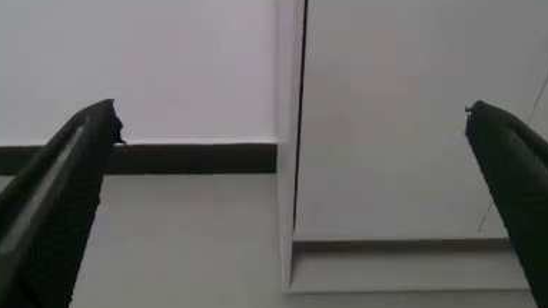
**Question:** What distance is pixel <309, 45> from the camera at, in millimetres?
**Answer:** ~375 millimetres

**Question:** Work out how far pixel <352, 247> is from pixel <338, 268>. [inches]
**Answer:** ~1.5 inches

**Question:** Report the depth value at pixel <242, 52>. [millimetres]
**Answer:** ~634 millimetres

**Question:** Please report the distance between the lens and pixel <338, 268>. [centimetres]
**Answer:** ~64.2 centimetres

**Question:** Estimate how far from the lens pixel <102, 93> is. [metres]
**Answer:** ~0.661 metres

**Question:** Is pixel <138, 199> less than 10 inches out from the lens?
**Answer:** no

